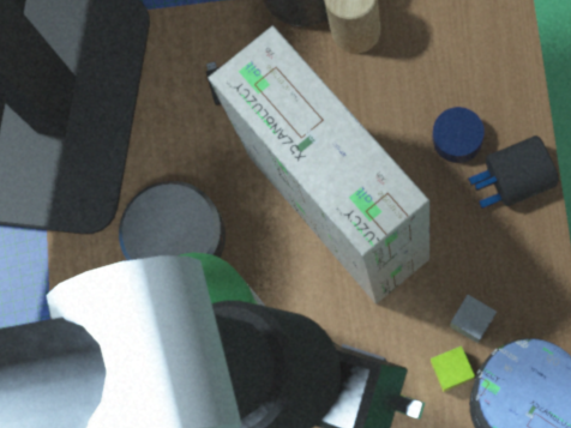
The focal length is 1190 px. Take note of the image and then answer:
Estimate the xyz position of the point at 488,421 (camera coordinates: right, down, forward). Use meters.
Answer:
(0.143, 0.146, 0.829)

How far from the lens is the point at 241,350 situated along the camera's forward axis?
467 mm

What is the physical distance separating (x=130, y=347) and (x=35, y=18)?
0.72m

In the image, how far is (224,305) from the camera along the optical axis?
0.51 m

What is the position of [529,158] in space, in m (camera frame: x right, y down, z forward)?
(0.200, -0.045, 0.964)

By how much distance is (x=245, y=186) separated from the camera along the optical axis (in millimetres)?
1025

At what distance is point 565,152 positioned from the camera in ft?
5.45

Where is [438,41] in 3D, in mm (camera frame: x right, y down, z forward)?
(134, -151, 1036)

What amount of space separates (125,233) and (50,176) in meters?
0.10

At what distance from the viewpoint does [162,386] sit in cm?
40.7

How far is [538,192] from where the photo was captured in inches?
38.30

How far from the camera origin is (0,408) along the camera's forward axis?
396mm

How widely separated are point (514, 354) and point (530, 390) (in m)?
0.03

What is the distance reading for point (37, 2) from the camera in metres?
1.08

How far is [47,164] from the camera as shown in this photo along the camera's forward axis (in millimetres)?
1040
